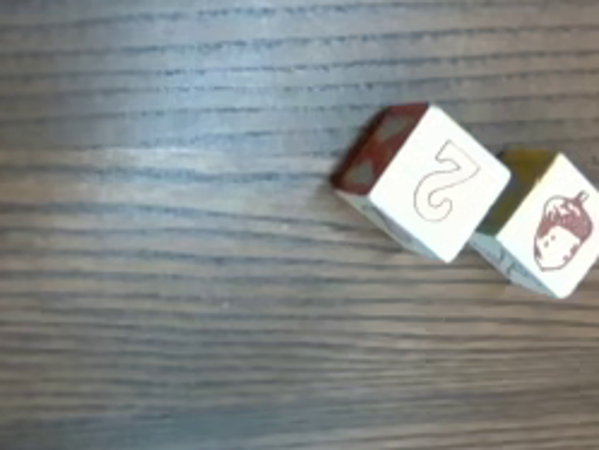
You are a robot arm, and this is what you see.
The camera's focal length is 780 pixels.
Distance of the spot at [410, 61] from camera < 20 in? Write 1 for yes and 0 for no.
1
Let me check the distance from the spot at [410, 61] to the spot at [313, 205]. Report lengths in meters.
0.050 m
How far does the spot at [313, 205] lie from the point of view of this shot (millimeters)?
225 mm
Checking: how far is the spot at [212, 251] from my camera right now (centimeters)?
21.9 cm
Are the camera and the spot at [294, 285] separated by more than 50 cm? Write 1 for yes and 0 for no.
0
